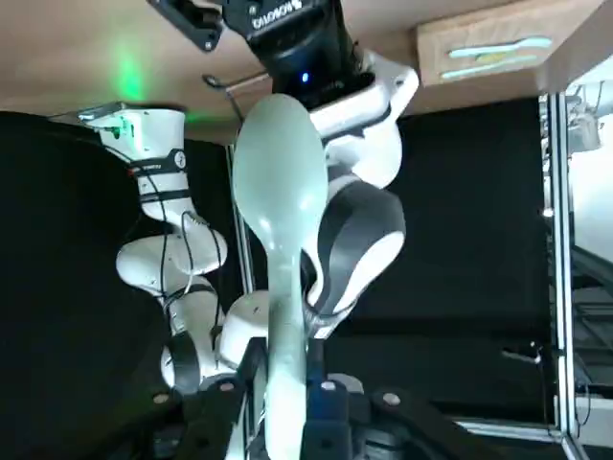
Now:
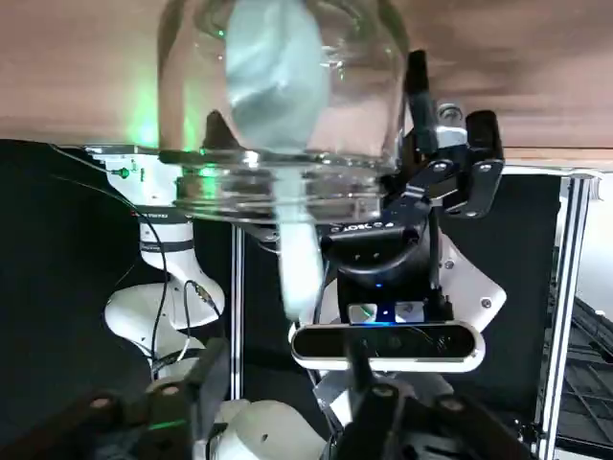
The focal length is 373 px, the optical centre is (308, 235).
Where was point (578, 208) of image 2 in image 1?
[557, 124]
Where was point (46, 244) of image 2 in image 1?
[55, 208]
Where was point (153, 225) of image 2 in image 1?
[149, 176]
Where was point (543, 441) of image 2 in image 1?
[561, 358]
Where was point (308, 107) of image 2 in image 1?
out of view
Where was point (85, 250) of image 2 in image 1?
[92, 214]
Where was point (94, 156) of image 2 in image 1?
[87, 122]
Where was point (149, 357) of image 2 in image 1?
[160, 297]
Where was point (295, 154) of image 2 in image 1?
out of view
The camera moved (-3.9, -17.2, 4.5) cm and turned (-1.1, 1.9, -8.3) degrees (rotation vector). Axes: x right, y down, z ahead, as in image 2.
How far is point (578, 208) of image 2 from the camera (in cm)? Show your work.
Same point in image 1: (557, 124)
Lens distortion: small
With the camera's turn undone = (557, 124) rotated by (1.1, -1.9, 8.3) degrees = (554, 154)
Disparity in y = 154 - 208 = -54 px
Pixels from centre = 154 - 235 = -81 px
Depth = (focal length * move down - pixels from centre * move ahead) / disparity = (373 * (-17.2) - (-81) * 4.5) / (-54) = (-6415.6 - (-364.5)) / (-54) = -6051.1 / (-54) = 112.1 cm
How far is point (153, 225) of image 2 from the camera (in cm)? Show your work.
Same point in image 1: (149, 176)
Lens distortion: small
With the camera's turn undone = (149, 176) rotated by (1.1, -1.9, 8.3) degrees = (145, 144)
Disparity in y = 144 - 225 = -81 px
Pixels from centre = 144 - 235 = -91 px
Depth = (focal length * move down - pixels from centre * move ahead) / disparity = (373 * (-17.2) - (-91) * 4.5) / (-81) = (-6415.6 - (-409.5)) / (-81) = -6006.1 / (-81) = 74.1 cm
